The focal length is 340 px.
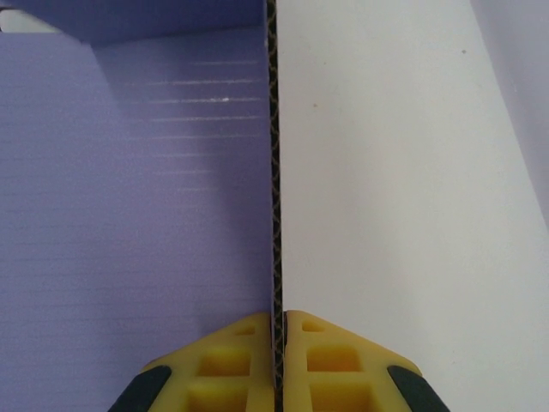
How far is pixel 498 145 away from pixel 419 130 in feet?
0.444

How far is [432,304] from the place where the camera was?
29.2 centimetres

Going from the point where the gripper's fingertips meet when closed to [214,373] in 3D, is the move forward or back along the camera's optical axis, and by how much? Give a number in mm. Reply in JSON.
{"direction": "back", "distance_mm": 21}

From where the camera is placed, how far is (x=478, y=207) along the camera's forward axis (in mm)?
347

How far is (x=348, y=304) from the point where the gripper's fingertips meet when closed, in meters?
0.171

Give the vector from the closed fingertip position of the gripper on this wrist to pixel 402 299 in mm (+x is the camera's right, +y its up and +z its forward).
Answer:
(104, -43, 183)

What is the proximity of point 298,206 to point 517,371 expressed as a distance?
0.946ft

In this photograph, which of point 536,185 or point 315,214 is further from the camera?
point 536,185

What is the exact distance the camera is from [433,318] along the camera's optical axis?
29.0 cm

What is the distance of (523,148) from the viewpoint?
0.407 metres

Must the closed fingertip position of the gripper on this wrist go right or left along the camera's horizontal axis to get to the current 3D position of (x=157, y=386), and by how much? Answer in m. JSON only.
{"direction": "left", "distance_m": 0.022}

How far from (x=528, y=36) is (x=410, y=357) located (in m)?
0.386

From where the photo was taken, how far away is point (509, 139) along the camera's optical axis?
401 mm

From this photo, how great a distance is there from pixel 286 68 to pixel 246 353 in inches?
9.38

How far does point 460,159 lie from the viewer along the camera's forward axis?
13.65 inches

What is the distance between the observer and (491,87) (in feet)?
1.318

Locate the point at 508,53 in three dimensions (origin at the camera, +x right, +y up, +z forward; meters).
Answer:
(0.281, 0.184, 0.402)

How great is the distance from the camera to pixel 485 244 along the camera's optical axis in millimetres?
342

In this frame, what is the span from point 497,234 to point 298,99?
0.261 metres

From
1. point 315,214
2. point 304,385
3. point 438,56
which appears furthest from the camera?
point 438,56

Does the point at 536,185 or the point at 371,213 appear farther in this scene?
the point at 536,185

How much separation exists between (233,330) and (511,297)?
374mm

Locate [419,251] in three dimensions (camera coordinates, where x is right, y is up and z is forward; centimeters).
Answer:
(12.6, -4.0, 29.5)

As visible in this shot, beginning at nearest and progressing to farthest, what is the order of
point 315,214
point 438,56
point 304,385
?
point 304,385 → point 315,214 → point 438,56

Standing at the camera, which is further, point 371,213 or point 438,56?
point 438,56

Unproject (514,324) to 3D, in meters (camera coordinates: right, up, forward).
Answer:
(0.244, -0.122, 0.340)

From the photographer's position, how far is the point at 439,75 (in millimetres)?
357
